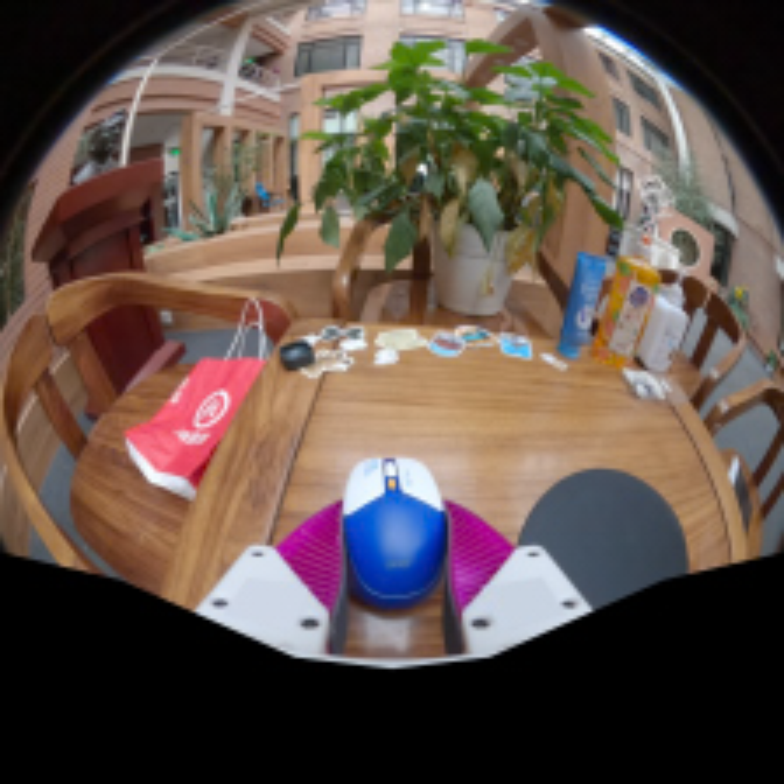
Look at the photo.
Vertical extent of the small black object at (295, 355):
2.0 cm.
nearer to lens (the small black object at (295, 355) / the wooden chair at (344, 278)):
The small black object.
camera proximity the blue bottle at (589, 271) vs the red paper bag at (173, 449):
The blue bottle.
